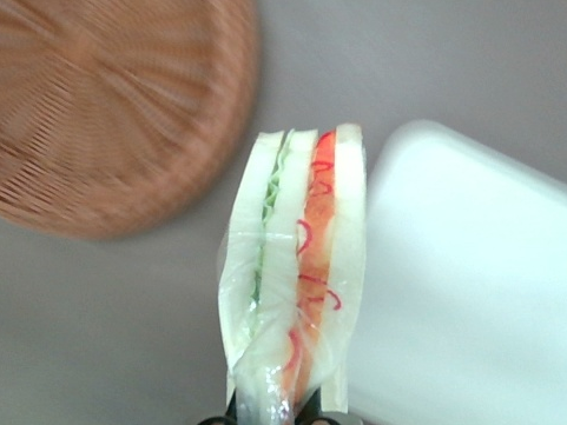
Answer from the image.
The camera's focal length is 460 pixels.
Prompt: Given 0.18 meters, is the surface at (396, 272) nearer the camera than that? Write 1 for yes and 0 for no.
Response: 0

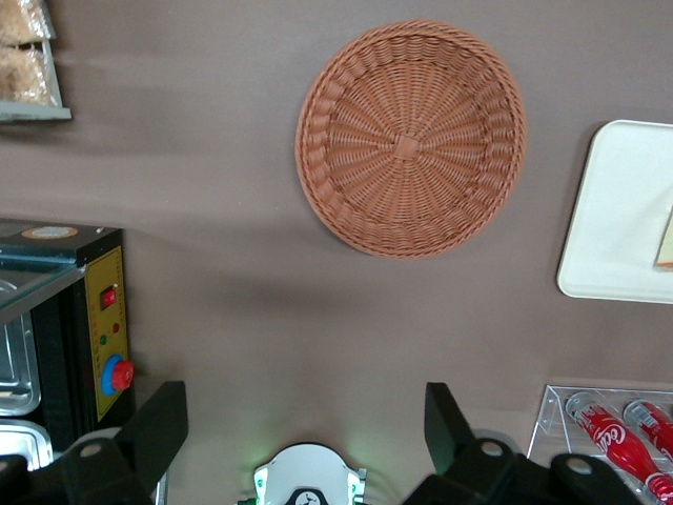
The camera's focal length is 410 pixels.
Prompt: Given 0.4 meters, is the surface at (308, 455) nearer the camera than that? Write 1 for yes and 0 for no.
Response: 0

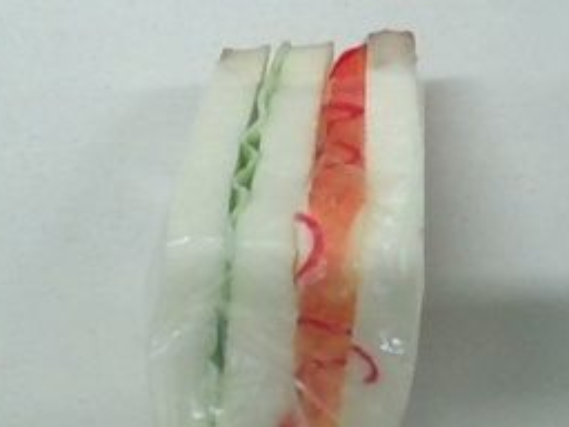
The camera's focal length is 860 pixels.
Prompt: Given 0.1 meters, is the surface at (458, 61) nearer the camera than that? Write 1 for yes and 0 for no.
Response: 0

